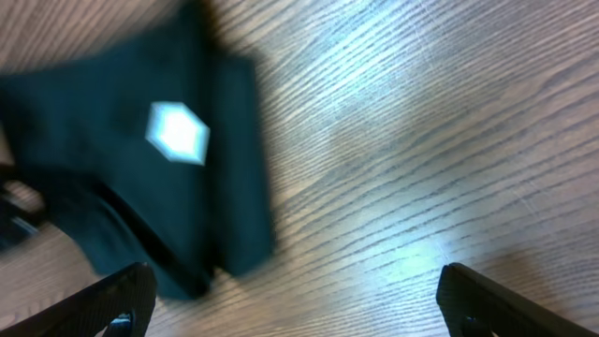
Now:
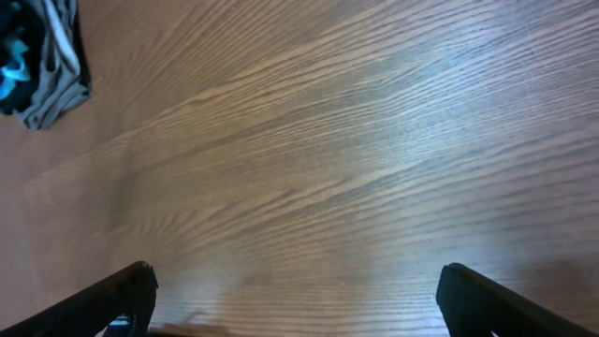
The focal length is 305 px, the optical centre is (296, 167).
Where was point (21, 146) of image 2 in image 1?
out of view
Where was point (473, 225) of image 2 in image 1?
[403, 235]
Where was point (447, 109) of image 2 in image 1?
[340, 101]
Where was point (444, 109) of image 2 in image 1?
[336, 103]
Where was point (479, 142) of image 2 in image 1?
[387, 136]
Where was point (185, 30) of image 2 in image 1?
out of view
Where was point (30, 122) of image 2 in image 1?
out of view
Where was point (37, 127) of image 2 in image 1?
out of view
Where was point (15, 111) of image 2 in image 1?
out of view
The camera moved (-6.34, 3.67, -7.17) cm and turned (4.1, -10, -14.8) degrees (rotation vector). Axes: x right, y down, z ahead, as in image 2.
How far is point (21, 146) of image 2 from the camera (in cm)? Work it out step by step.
In image 1: out of view, so can't triangulate
Depth by eye ≈ 79.2 cm
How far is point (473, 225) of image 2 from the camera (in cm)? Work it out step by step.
In image 1: (403, 235)
Lens distortion: small
Without the rotation = (403, 235) rotated by (-4.1, 10, 14.8) degrees = (443, 300)
Disparity in y = 300 - 225 = 75 px
Pixels from centre = 300 - 167 = 133 px
Depth = (focal length × move down - pixels from centre × move ahead) / disparity = (305 × 3.67 - 133 × (-7.17)) / 75 = (1119.35 - (-953.61)) / 75 = 2072.96 / 75 = 27.6 cm
